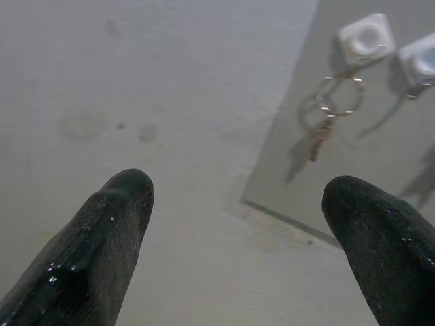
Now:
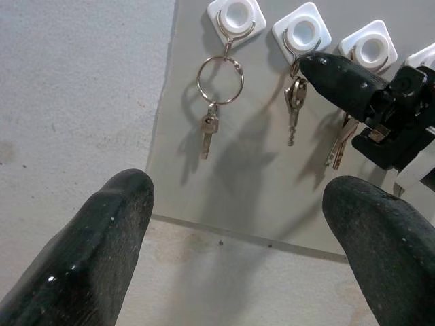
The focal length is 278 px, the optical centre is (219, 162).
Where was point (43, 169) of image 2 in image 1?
[175, 151]
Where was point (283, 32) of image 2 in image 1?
[409, 57]
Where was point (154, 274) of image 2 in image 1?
[244, 258]
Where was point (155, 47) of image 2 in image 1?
[286, 61]
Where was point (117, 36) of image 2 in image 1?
[255, 50]
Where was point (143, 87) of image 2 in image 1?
[268, 94]
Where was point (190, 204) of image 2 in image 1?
[289, 201]
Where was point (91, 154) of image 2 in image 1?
[214, 144]
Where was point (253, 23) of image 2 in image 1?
[380, 47]
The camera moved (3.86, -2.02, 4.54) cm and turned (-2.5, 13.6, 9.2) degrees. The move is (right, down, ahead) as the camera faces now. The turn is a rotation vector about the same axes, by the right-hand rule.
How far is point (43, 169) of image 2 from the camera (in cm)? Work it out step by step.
In image 1: (175, 151)
Lens distortion: small
With the camera's turn undone = (175, 151) rotated by (2.5, -13.6, -9.2) degrees = (101, 151)
Shift in x = 101 - 43 = 58 px
Pixels from centre = 101 - 219 = -118 px
Depth = (focal length * move right - pixels from centre * move ahead) / shift = (278 * 3.86 - (-118) * 4.54) / 58 = (1073.08 - (-535.72)) / 58 = 1608.8 / 58 = 27.7 cm
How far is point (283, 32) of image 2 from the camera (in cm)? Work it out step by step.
In image 1: (409, 57)
Lens distortion: small
With the camera's turn undone = (409, 57) rotated by (2.5, -13.6, -9.2) degrees = (310, 34)
Shift in x = 310 - 283 = 27 px
Pixels from centre = 310 - 219 = 91 px
Depth = (focal length * move right - pixels from centre * move ahead) / shift = (278 * 3.86 - 91 * 4.54) / 27 = (1073.08 - 413.14) / 27 = 659.94 / 27 = 24.4 cm
